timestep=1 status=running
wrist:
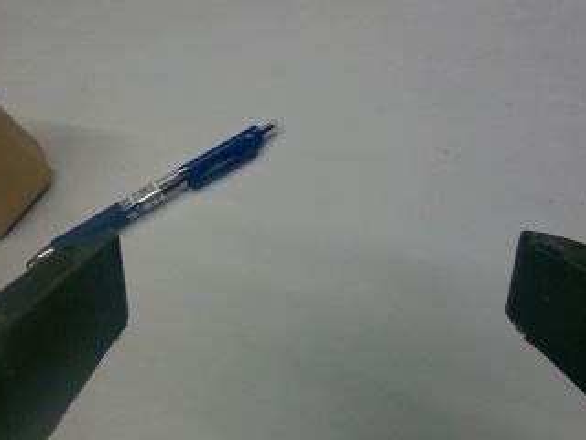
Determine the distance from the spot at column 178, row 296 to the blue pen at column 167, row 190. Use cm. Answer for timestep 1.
6.0 centimeters
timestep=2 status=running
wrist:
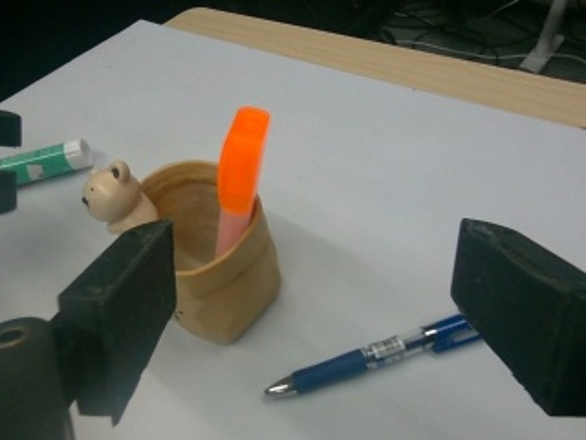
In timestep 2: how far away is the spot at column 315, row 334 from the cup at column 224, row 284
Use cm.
7.0 centimeters
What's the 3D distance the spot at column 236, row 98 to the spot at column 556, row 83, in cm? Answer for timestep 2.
29.7 centimeters
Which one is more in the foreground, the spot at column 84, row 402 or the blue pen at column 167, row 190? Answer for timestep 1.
the spot at column 84, row 402
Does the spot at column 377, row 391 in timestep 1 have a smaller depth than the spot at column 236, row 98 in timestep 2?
yep
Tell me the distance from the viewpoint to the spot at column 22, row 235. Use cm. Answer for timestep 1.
21.1 centimeters
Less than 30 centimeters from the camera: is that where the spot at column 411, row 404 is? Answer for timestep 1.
yep
